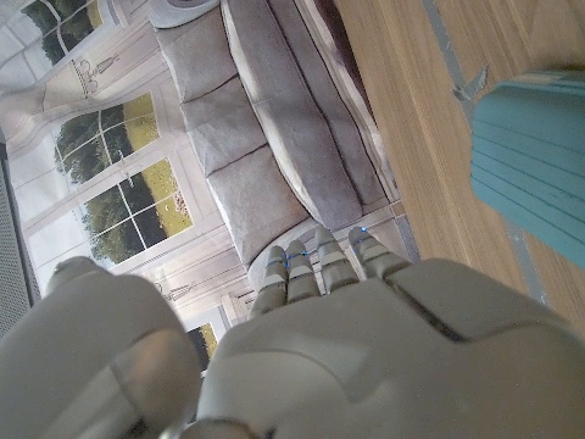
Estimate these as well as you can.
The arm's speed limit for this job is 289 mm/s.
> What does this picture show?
A grey robot hand reaches over a wood-look surface with a ridged teal object on the right, beside a printed backdrop of a room with a sofa and windows.
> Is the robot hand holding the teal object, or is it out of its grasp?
Out of its grasp
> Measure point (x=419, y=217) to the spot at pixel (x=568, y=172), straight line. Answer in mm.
355 millimetres
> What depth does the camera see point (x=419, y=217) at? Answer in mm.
492 millimetres
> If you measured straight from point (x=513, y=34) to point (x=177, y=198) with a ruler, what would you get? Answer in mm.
549 millimetres
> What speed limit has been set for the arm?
The arm's speed limit is 289 mm/s.
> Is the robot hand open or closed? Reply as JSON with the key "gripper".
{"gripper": "open"}
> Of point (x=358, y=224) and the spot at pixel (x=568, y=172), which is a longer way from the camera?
point (x=358, y=224)
